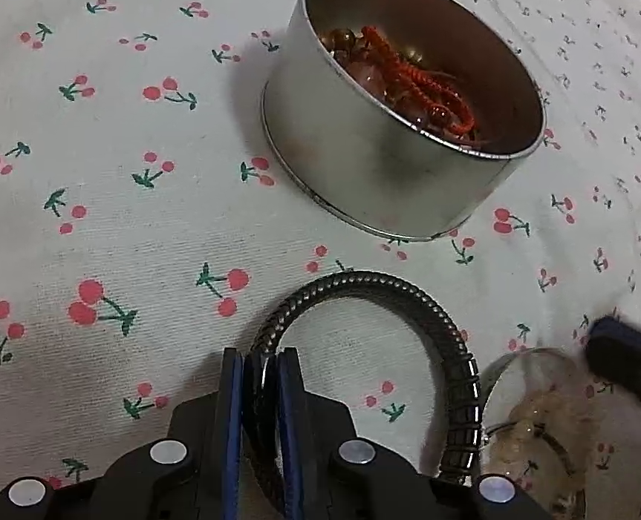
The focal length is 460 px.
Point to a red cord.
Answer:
(412, 84)

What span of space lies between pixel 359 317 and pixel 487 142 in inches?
3.71

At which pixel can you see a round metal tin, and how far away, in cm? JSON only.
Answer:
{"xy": [375, 181], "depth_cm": 13.8}

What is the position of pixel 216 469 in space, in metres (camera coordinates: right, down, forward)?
(-0.018, 0.039, 0.076)

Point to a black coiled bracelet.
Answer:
(405, 285)

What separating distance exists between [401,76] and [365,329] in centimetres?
9.3

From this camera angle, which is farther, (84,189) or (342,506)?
(84,189)

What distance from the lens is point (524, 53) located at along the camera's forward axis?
0.244 m

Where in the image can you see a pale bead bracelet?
(546, 426)

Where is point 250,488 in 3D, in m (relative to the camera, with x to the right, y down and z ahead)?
(-0.017, 0.062, 0.113)

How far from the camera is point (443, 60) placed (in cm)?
18.7

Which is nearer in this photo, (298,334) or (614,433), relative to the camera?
(298,334)

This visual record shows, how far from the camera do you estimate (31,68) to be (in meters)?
0.127

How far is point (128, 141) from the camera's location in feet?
0.435

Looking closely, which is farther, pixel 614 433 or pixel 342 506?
pixel 614 433

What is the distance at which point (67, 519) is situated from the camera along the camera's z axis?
6.1cm

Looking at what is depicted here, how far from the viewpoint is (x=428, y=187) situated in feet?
0.446

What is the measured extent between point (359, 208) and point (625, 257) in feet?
0.528

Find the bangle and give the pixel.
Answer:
(516, 366)

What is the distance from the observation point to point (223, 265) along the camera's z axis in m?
0.131

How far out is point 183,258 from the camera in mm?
127

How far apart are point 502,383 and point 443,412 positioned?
0.029 metres
